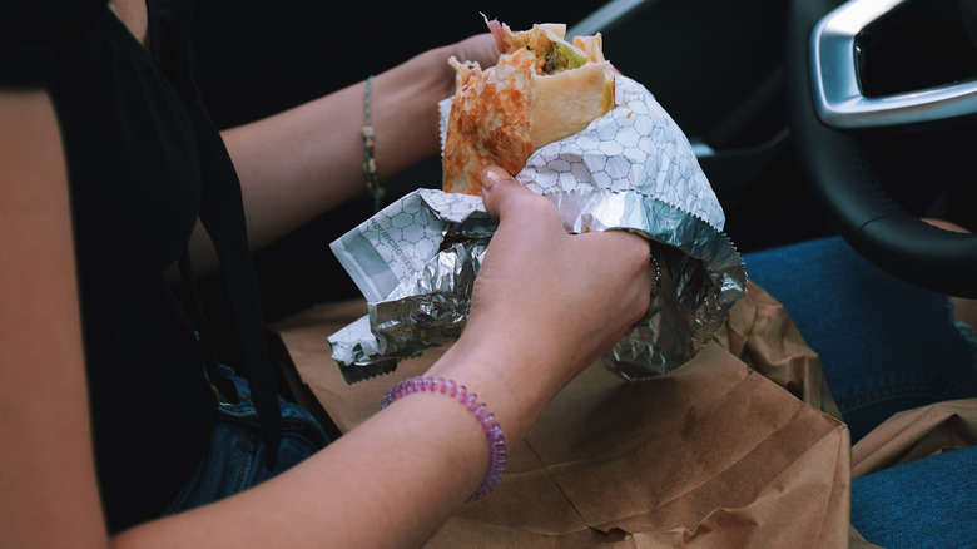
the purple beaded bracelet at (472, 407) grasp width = 56mm
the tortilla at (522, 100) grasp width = 79mm
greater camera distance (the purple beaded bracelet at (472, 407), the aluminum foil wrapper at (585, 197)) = The aluminum foil wrapper
